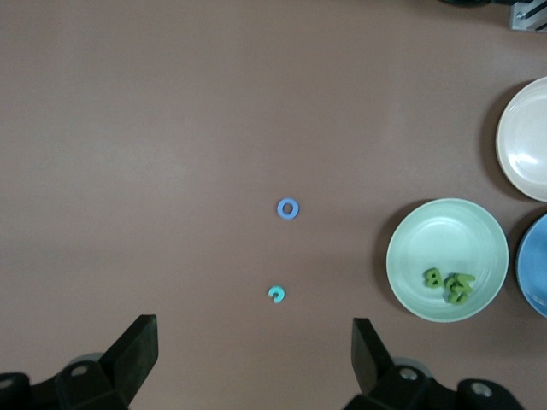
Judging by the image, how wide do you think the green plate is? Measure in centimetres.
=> 19.9 centimetres.
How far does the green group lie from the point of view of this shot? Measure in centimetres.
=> 53.8 centimetres.
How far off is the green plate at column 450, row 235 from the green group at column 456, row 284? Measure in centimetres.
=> 8.0 centimetres.
